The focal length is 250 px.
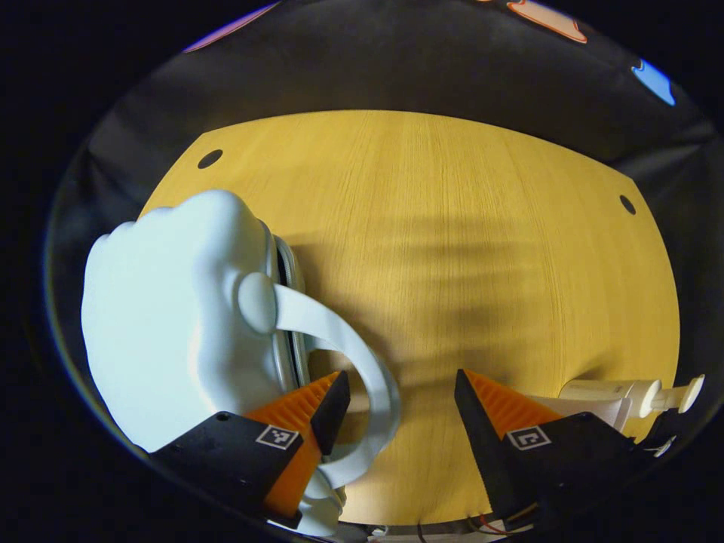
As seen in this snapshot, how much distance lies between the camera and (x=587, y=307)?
0.20m

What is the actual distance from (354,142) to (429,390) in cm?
39.0

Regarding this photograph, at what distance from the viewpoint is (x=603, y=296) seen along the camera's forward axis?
19.7cm

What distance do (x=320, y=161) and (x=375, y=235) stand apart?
170mm

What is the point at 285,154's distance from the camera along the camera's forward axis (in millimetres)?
339

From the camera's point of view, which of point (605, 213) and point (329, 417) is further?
point (605, 213)

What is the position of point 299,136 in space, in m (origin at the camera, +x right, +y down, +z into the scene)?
(-0.123, -0.268, 0.355)

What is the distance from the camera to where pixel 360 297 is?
9.32 inches

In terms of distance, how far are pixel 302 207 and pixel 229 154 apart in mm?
264

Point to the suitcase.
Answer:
(170, 317)

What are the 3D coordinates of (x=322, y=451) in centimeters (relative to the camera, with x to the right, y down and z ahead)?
(-2.2, 8.7, 7.6)

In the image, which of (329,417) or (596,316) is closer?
(329,417)

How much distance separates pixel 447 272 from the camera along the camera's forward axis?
237mm

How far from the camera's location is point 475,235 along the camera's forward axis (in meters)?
0.25

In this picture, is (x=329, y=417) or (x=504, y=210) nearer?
(x=329, y=417)

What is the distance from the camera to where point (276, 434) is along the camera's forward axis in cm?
6.5

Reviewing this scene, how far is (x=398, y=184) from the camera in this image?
11.33 inches

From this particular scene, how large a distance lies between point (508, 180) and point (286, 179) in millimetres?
320
